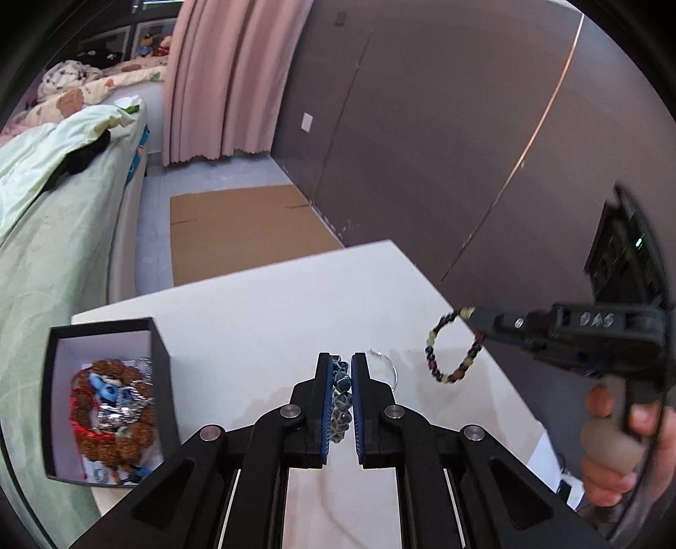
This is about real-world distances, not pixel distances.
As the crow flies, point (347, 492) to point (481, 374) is 20 cm.
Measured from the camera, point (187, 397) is 17 cm away.
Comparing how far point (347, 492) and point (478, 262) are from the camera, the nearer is point (347, 492).
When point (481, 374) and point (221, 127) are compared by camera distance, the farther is point (221, 127).
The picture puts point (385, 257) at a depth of 36 cm.
